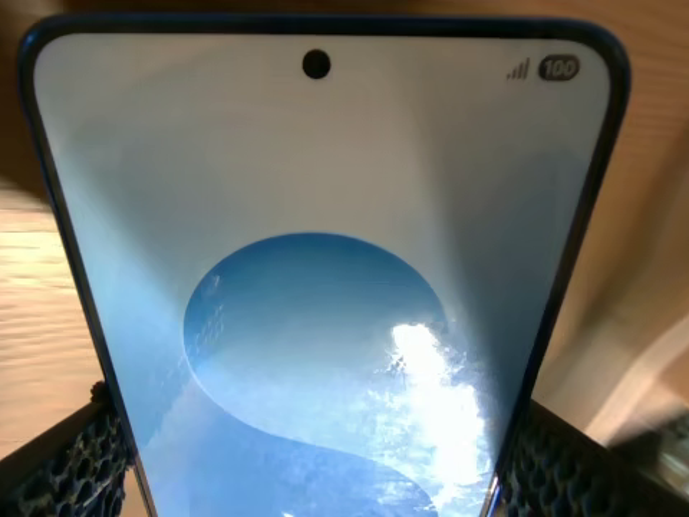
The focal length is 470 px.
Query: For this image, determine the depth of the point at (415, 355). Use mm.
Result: 73
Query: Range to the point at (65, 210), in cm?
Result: 6.0
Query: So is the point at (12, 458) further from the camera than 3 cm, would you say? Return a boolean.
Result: true
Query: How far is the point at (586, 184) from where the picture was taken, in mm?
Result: 59
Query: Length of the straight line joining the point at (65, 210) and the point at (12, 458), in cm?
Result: 3.7
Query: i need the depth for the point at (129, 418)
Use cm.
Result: 8.0
